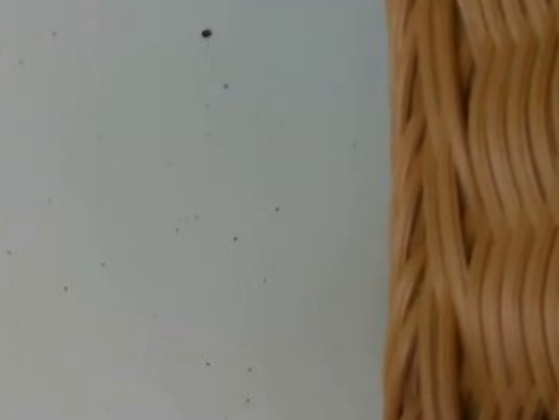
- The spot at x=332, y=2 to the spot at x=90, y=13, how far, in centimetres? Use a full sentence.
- The actual distance between the spot at x=332, y=2 and the spot at x=90, y=13 is close to 6.5 centimetres.
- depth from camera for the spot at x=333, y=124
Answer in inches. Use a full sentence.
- From the viewpoint of this photo, the spot at x=333, y=124 is 10.1 inches away.
